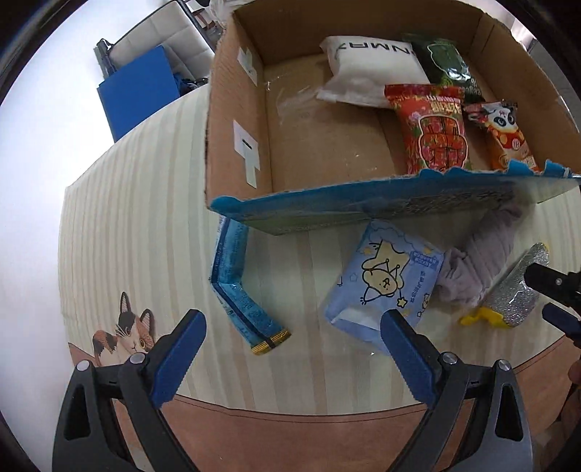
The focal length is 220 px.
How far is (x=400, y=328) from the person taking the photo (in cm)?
8.3

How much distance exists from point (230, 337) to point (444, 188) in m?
0.220

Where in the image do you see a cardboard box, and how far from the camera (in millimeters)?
[236,120], 142 millimeters

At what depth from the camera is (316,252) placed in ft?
0.637

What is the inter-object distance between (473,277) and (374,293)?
0.089 m

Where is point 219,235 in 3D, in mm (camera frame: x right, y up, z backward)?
(-61, 8, -182)

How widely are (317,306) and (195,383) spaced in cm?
18.2

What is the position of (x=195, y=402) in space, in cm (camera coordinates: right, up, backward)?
(-12.3, -19.9, -21.1)

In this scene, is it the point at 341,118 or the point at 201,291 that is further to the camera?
the point at 201,291

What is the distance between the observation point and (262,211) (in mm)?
116

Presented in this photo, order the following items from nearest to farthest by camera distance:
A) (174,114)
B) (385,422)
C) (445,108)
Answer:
(445,108) < (385,422) < (174,114)

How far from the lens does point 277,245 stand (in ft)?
0.665

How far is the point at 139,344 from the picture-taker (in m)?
0.241

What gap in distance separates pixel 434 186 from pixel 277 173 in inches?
5.65

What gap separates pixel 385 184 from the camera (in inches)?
3.56

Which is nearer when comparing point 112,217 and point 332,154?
point 332,154

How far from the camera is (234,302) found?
18.2 centimetres

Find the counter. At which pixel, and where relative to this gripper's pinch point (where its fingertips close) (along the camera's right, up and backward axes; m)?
(145, 218), offset (-0.199, 0.072, -0.124)

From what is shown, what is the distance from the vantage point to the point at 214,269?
18.1 cm
